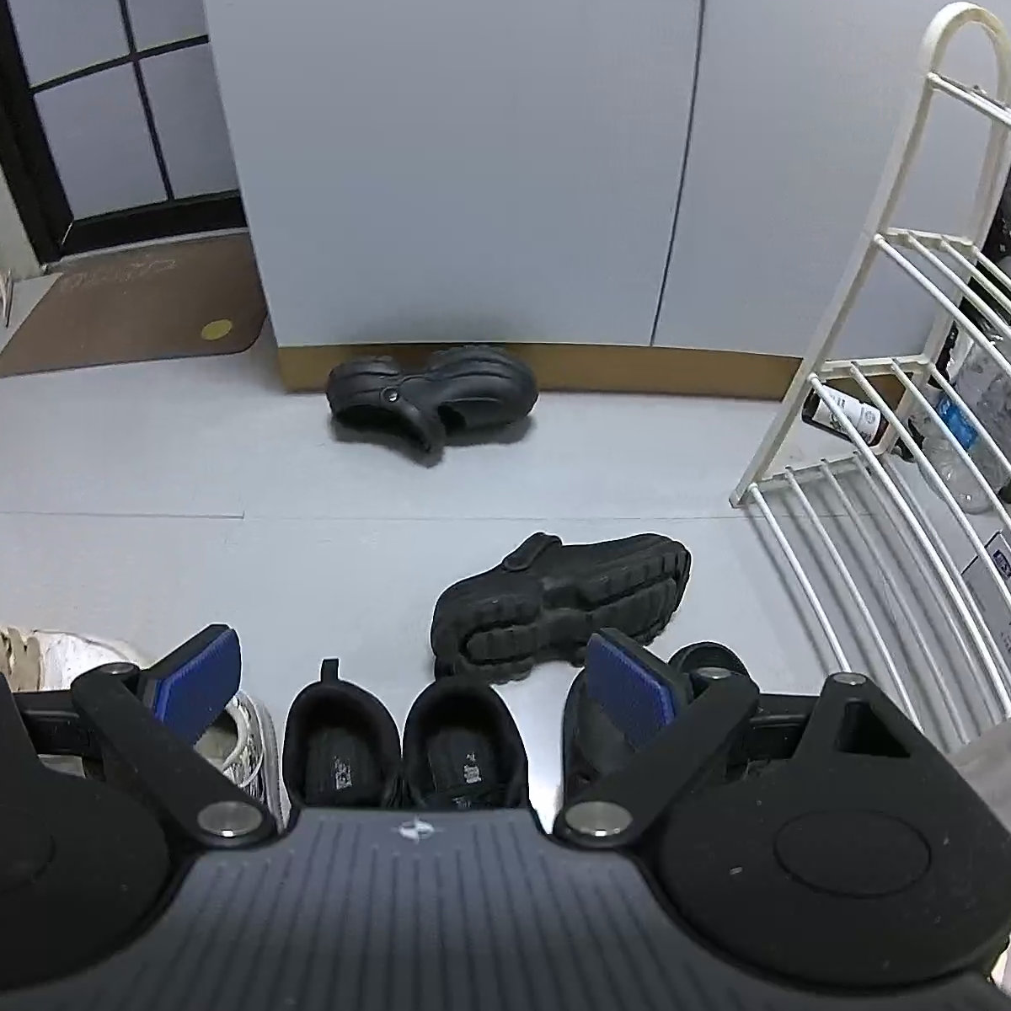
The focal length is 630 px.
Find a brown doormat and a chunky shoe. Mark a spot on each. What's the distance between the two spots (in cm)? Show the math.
Brown doormat: at (179, 299), depth ≈ 106.3 cm
Chunky shoe: at (464, 387), depth ≈ 72.7 cm
Offset across the image ≈ 55.0 cm
Depth offset = 106.3 - 72.7 = 33.6 cm
Distance = sqrt(offset across the image^2 + depth offset^2) = sqrt(55.0^2 + 33.6^2) = 64.5 cm
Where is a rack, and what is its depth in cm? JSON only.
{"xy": [876, 542], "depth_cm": 64.3}
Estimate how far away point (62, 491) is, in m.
0.782
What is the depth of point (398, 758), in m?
0.461
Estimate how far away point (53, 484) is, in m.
0.791
